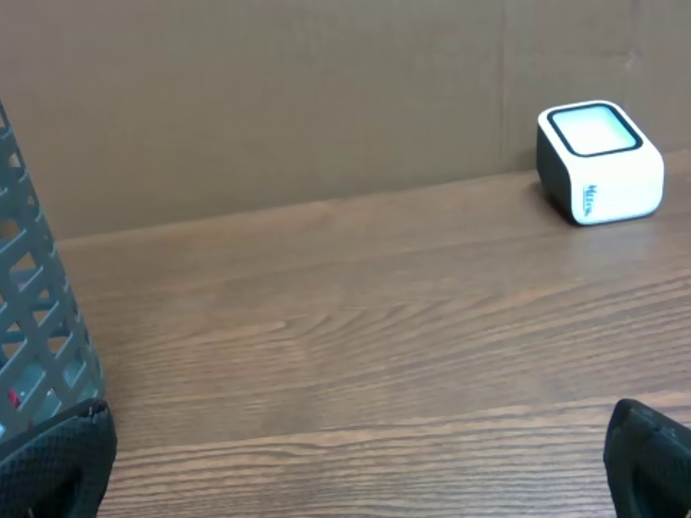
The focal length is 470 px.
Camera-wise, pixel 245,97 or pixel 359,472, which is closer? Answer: Pixel 359,472.
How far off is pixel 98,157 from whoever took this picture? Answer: 63.0 centimeters.
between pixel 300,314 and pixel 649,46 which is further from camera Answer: Pixel 649,46.
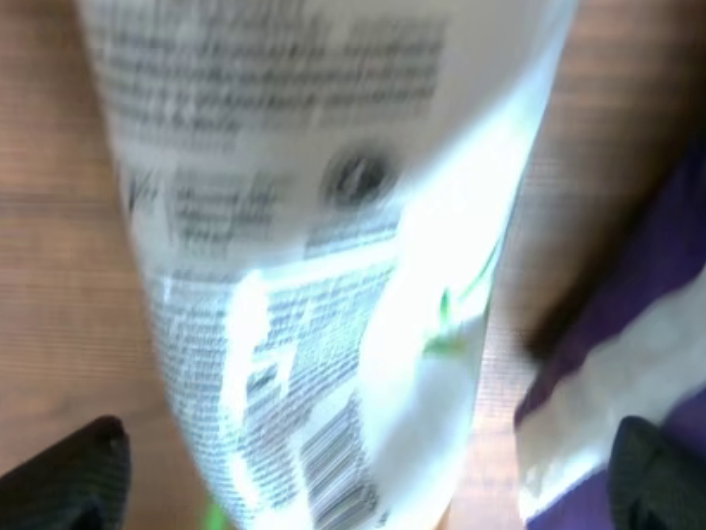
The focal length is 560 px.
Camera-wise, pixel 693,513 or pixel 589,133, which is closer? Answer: Pixel 693,513.
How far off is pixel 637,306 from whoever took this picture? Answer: 10.4 centimeters.
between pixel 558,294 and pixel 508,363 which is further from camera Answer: Pixel 508,363.
